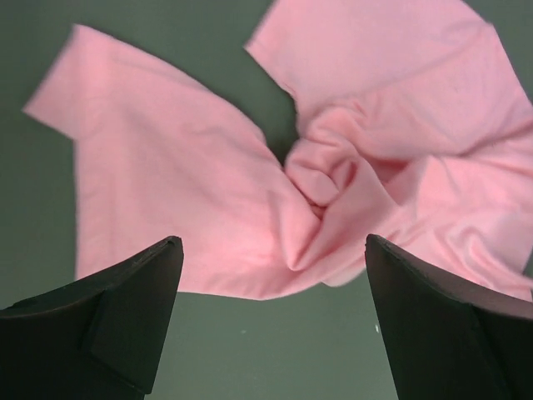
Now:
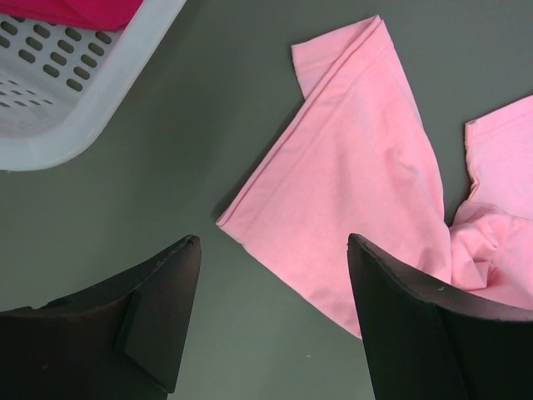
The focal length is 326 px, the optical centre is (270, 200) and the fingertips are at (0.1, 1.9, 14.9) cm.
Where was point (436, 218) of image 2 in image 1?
[260, 162]
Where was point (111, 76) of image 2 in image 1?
out of view
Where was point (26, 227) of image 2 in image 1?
out of view
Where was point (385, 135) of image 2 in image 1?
[169, 118]
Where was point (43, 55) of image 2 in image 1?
out of view
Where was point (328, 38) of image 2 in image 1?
[53, 79]
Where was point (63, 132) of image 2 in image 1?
out of view
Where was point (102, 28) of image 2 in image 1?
out of view
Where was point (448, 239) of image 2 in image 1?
[280, 174]
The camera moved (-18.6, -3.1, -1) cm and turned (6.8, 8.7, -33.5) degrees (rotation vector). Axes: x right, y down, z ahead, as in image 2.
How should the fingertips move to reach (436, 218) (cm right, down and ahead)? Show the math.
Same point in image 1: (260, 162)
Lens distortion: small
Without the rotation = (260, 162) rotated by (-6.8, -8.7, 33.5) degrees = (225, 185)
Shift in x = 225 − 436 = -211 px
Pixels from centre = 225 − 270 = -45 px
Depth = (focal length × move right − pixels from centre × move ahead) / shift = (326 × (-18.6) − (-45) × (-1)) / (-211) = (-6063.6 − 45) / (-211) = -6108.6 / (-211) = 29.0 cm
Right of the camera = (x − centre x) × depth / focal length = (436 − 270) × 29.0 / 326 = 14.8 cm
Down from the camera = (y − centre y) × depth / focal length = (218 − 200) × 29.0 / 326 = 1.6 cm
From the fingertips = (right, down, depth) − fingertips = (14.8, 1.6, 29.0) − (0.1, 1.9, 14.9) = (14.7, -0.3, 14.1) cm
Would closing now pinch that exact spot? no
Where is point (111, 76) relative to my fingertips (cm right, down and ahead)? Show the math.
Same point in image 1: out of view, so can't triangulate
Depth by eye ≈ 13.5 cm
Right of the camera = (x − centre x) × depth / focal length = (111 − 270) × 13.5 / 326 = -6.6 cm
Down from the camera = (y − centre y) × depth / focal length = (76 − 200) × 13.5 / 326 = -5.1 cm
From the fingertips = (right, down, depth) − fingertips = (-6.6, -5.1, 13.5) − (0.1, 1.9, 14.9) = (-6.7, -7.0, -1.4) cm
Would closing now pinch that exact spot? no
